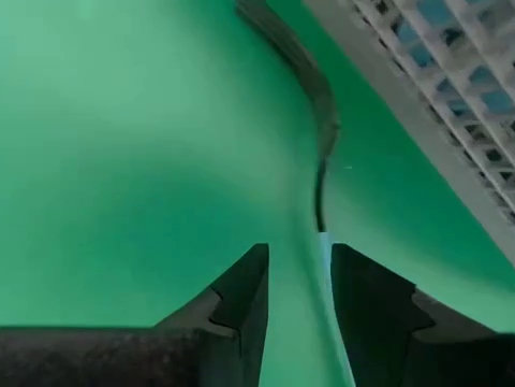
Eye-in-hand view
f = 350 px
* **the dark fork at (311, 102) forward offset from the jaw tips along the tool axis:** 4.9 cm.
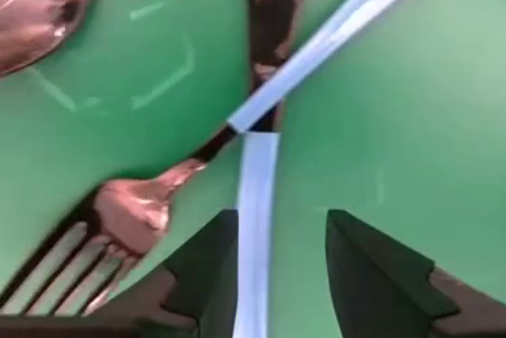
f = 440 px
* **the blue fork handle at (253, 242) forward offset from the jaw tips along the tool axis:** 1.9 cm.
